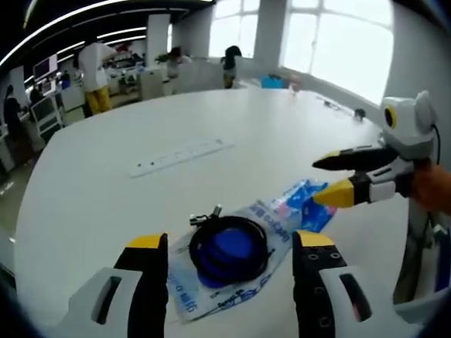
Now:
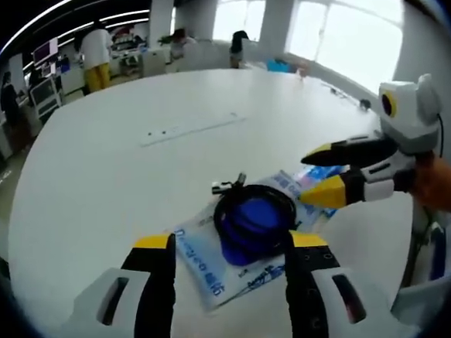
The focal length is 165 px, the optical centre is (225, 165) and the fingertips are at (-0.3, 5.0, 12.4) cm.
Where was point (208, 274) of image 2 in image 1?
[183, 294]
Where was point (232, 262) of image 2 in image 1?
[207, 285]
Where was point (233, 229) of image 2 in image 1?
[207, 258]
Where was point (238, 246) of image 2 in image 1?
[211, 272]
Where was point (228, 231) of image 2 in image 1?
[203, 259]
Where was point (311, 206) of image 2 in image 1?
[286, 233]
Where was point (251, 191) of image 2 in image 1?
[226, 222]
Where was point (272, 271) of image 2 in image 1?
[242, 294]
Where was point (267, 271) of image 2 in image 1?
[237, 295]
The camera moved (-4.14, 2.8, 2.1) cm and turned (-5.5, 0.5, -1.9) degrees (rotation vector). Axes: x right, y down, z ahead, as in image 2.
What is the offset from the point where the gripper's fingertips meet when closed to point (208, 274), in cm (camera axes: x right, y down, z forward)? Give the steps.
In image 1: (183, 294)
Lens distortion: too large to triangulate
Depth ≈ 15.1 cm
Right of the camera ≈ -1.9 cm
Down from the camera ≈ 11.9 cm
From the fingertips = (right, down, depth) - fingertips = (-1.9, 11.9, 15.1) - (-0.3, 5.0, 12.4) = (-1.6, 6.9, 2.7) cm
Is that point where the fingertips would close? no
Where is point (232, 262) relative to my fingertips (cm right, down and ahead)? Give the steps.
In image 1: (207, 285)
Lens distortion: too large to triangulate
Depth ≈ 17.0 cm
Right of the camera ≈ 0.8 cm
Down from the camera ≈ 11.5 cm
From the fingertips = (right, down, depth) - fingertips = (0.8, 11.5, 17.0) - (-0.3, 5.0, 12.4) = (1.1, 6.5, 4.6) cm
Is that point where the fingertips would close? no
